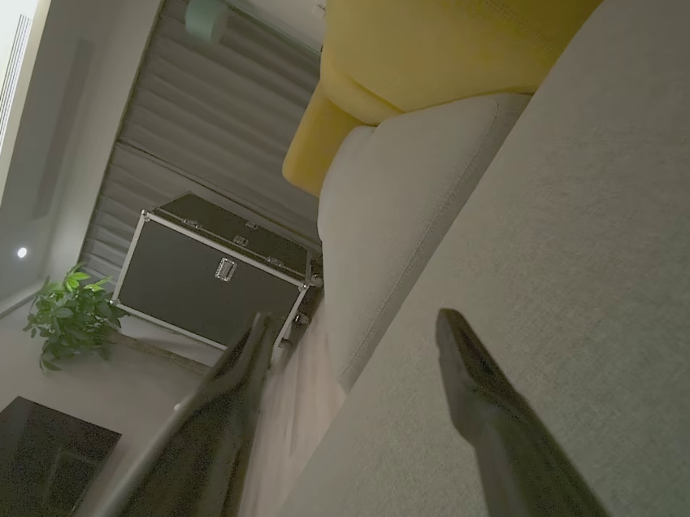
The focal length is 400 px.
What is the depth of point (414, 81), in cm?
94.8
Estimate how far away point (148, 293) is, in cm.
273.2
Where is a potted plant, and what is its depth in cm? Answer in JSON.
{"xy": [69, 316], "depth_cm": 305.0}
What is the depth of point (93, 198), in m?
3.545
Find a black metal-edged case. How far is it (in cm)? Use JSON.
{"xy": [210, 284], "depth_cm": 274.6}
